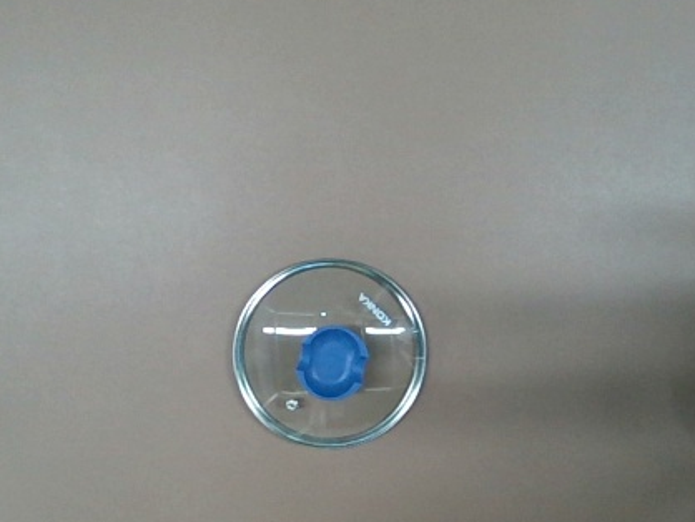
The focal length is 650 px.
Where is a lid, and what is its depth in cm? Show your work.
Location: (330, 354)
Endpoints: (233, 353), (426, 353)
Size in pixels = 426 - 233 = 193 px
True size ≈ 17.3 cm
Depth = focal length · true size / size in pixels = 650 · 17.3 / 193 = 58.3 cm
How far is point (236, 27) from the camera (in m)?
0.55
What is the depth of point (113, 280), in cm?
57.4
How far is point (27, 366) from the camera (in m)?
0.58
